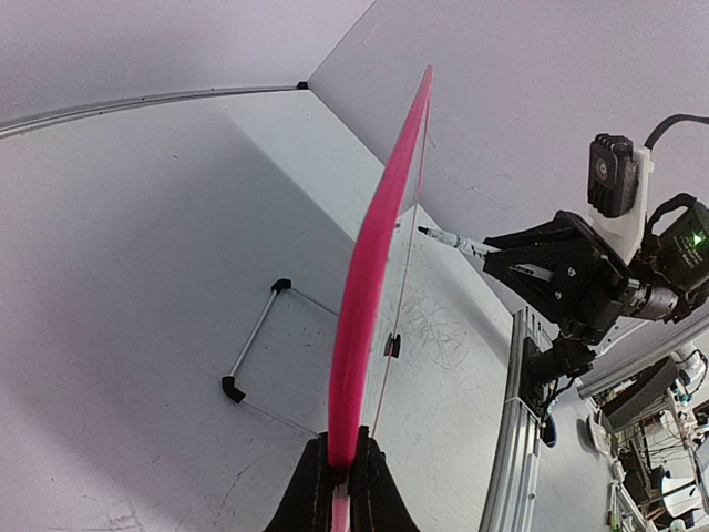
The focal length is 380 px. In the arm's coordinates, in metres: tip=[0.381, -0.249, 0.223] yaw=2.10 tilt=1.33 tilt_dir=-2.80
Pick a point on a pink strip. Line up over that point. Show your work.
Pink strip: pixel (366, 279)
Where the gripper would land: (166, 505)
Gap right in the picture ≈ -0.030 m (as if seen from straight overhead; perspective puts the point's pixel right of the landing spot)
Gap up in the picture ≈ 0.013 m
Picture right, in the arm's axes = (cos(yaw), sin(yaw)) = (cos(2.10), sin(2.10)) = (-0.505, 0.863)
Picture up, in the arm's axes = (-sin(yaw), cos(yaw)) = (-0.863, -0.505)
Move = gap right × picture right + gap up × picture up = -0.030 × (-0.505, 0.863) + 0.013 × (-0.863, -0.505) = (0.004, -0.032) m
Target = tip + move = (0.381, -0.249) + (0.004, -0.032) = (0.385, -0.281) m
Length of the move = √(0.004² + (-0.032)²) = 0.032 m
Lined up to begin with (within 0.02 m)? 0.032 ≥ 0.02, so no
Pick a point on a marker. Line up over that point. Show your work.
Marker: pixel (469, 246)
Where the gripper would land: (166, 505)
Gap right in the picture ≈ 0.104 m
Gap up in the picture ≈ 0.154 m
Picture right, in the arm's axes = (cos(yaw), sin(yaw)) = (cos(2.10), sin(2.10)) = (-0.505, 0.863)
Picture up, in the arm's axes = (-sin(yaw), cos(yaw)) = (-0.863, -0.505)
Move = gap right × picture right + gap up × picture up = 0.104 × (-0.505, 0.863) + 0.154 × (-0.863, -0.505) = (-0.185, 0.012) m
Target = tip + move = (0.381, -0.249) + (-0.185, 0.012) = (0.196, -0.237) m
Length of the move = √((-0.185)² + 0.012²) = 0.185 m
Lined up to begin with (within 0.02 m)? 0.185 ≥ 0.02, so no
